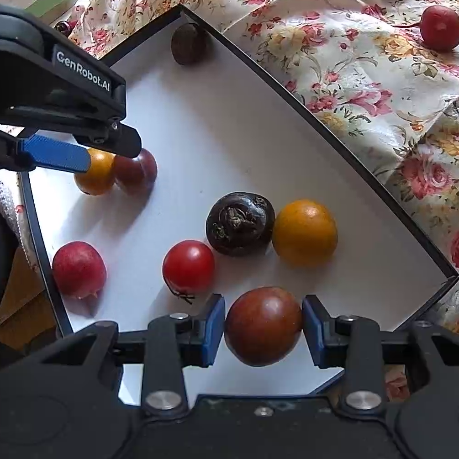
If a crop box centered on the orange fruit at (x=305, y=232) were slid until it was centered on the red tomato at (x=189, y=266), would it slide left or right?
left

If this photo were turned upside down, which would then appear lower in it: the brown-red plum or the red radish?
the red radish

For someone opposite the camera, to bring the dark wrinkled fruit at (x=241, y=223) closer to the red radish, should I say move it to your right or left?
left

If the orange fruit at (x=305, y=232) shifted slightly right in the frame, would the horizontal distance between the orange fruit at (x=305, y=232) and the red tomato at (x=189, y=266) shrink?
no

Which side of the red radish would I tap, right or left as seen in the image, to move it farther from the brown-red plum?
left

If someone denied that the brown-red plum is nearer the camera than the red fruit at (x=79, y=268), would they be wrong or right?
wrong

